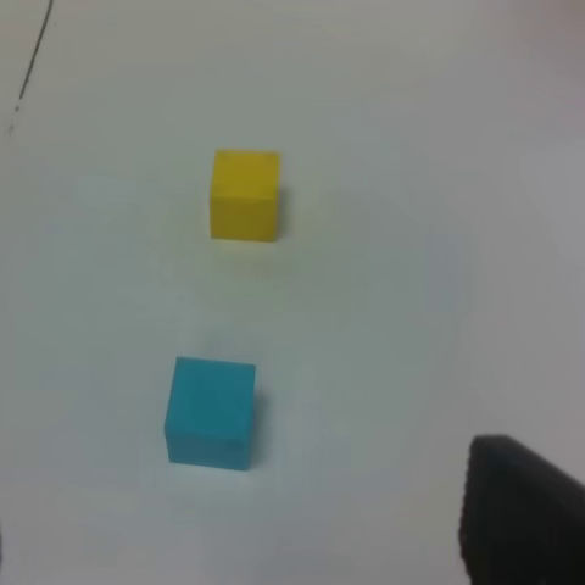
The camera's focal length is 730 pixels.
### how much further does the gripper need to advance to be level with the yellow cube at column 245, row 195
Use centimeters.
Roughly 32.0 centimetres ahead of the tips.

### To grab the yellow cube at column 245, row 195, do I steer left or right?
Hmm, right.

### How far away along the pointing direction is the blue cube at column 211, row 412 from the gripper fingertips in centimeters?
About 19.6 centimetres, forward only.

